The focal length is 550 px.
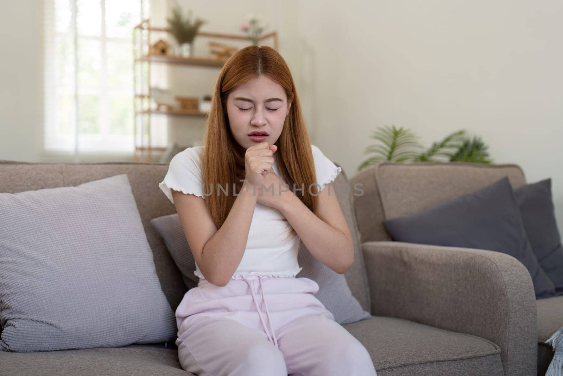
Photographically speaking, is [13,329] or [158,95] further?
[158,95]

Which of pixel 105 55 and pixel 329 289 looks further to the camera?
pixel 105 55

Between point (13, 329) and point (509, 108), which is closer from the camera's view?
point (13, 329)

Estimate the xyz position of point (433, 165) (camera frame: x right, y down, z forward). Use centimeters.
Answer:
(60, -9, 218)

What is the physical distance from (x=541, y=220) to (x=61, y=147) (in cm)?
411

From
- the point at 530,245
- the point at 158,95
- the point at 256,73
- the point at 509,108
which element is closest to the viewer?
the point at 256,73

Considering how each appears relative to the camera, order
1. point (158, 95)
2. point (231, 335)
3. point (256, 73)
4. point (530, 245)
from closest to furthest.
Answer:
point (231, 335) < point (256, 73) < point (530, 245) < point (158, 95)

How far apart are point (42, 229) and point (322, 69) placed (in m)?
3.66

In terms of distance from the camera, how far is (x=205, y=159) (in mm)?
1388

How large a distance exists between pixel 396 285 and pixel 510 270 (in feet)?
1.36

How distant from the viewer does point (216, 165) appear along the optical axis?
4.51ft

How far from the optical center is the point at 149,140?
4949mm

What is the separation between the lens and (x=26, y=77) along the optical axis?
4383 millimetres

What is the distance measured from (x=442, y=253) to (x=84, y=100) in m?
4.22

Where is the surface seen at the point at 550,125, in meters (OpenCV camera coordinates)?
(1.19, -0.28, 2.45)

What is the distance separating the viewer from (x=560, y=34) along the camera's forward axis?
2.38 m

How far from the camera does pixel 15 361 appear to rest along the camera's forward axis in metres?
1.10

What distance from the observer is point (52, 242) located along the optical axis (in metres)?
1.29

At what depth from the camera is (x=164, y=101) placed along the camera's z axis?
4.89 m

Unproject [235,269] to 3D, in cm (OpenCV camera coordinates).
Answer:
(-11, 19, 129)

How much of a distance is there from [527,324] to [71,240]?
3.72 feet

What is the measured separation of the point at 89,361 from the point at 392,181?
1.30 m

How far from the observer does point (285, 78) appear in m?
1.39
